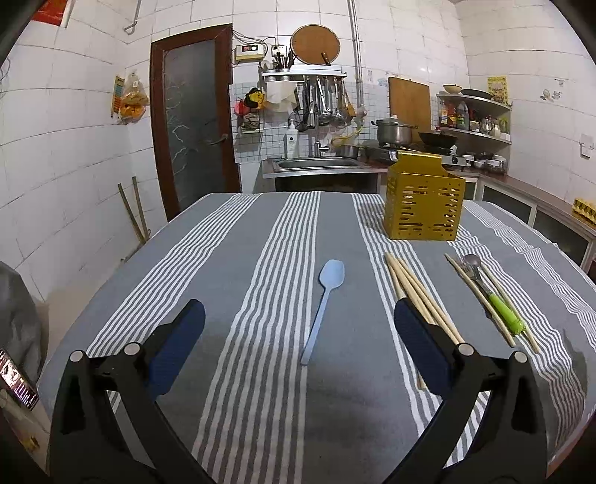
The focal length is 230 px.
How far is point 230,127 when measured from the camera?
1458 mm

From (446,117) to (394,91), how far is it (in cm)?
57.2

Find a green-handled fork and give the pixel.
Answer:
(497,301)

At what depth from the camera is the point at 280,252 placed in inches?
15.03

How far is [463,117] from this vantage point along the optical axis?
1.421 m

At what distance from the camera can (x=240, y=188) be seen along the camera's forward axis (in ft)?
5.467

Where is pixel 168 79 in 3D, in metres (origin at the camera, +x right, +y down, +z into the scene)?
(-0.961, -1.175, 1.210)

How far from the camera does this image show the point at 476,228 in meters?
0.432

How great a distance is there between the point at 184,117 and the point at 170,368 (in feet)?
5.855

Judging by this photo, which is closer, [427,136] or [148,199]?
[427,136]

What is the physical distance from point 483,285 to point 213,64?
73.19 inches

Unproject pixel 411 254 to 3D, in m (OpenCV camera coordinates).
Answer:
(0.194, 0.030, 0.359)

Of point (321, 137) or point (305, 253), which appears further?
point (321, 137)

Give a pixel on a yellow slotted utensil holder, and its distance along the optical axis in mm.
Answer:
[424, 207], 380 mm

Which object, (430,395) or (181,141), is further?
(181,141)

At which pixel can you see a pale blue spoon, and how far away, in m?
(323, 307), 0.264 m

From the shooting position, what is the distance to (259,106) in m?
1.337

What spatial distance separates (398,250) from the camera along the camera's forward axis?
14.74 inches

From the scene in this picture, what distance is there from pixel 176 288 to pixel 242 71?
1602mm

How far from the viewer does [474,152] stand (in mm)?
1650
